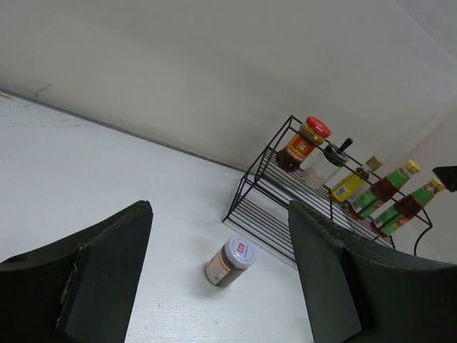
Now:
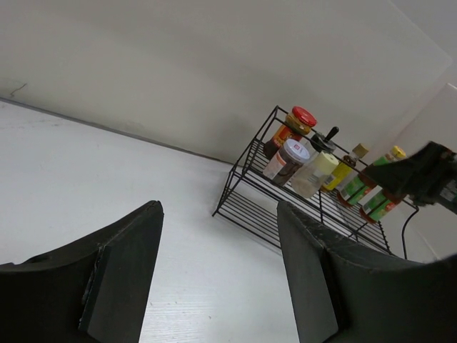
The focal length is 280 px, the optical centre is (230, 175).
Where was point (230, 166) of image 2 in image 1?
[243, 173]
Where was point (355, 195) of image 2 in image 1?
[366, 208]
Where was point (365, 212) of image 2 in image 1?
[377, 226]
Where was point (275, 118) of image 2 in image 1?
[289, 127]
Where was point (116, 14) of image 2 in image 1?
[139, 22]
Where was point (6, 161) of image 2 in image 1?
[27, 158]
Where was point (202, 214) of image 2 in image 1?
[212, 220]
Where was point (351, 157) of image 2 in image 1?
[364, 169]
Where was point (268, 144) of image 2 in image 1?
[280, 153]
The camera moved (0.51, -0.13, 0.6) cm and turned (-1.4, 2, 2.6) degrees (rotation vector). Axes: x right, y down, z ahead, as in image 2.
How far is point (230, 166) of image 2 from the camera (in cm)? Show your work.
Same point in image 1: (243, 173)
Lens distortion: small
Corrected for the turn = (243, 173) rotated by (1.4, -2, -2.6) degrees = (233, 166)
Disparity in x = 233 − 230 = 3 px, too small to triangulate
Estimated depth ≈ 84.3 cm
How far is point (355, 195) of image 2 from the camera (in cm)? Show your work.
Same point in image 1: (366, 208)
Lens distortion: small
Corrected for the turn = (366, 208) rotated by (1.4, -2, -2.6) degrees = (355, 195)
Disparity in x = 355 − 355 = 0 px, too small to triangulate
Estimated depth ≈ 70.1 cm
